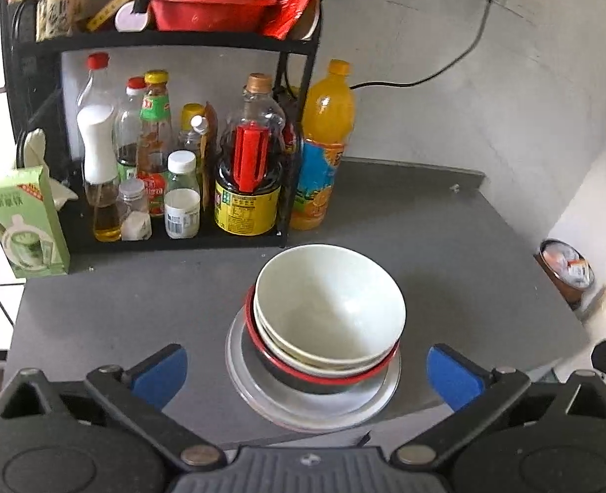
In terms of distance to the camera, between the spot at pixel x=496, y=363 and the spot at pixel x=43, y=106 the larger belongs to the spot at pixel x=496, y=363.
The camera sees the spot at pixel x=180, y=92 at a depth of 22.1 in.
Between the spot at pixel x=497, y=202 and the spot at pixel x=429, y=16, the distance is 24.6 in.
Measured from the camera, the spot at pixel x=497, y=202 sits behind the spot at pixel x=429, y=16 by 16.8 in.
The camera is separated from the spot at pixel x=590, y=109 by 31.8 in.
